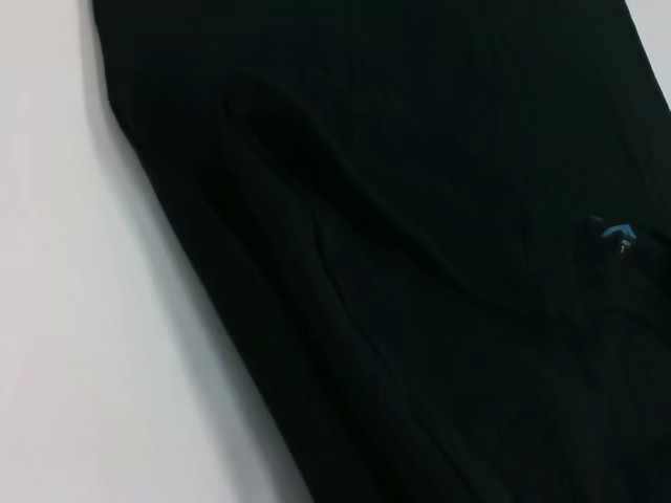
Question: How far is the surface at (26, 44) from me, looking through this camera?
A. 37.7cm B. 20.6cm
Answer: B.

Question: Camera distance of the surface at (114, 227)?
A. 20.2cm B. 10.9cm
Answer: A.

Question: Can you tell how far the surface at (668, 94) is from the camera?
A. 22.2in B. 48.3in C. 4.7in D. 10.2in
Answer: A.

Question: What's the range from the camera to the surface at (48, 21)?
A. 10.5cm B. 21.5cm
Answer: B.

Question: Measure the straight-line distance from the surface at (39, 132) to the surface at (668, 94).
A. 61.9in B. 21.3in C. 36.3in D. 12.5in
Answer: B.

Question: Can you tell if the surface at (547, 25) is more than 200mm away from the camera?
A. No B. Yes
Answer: B.

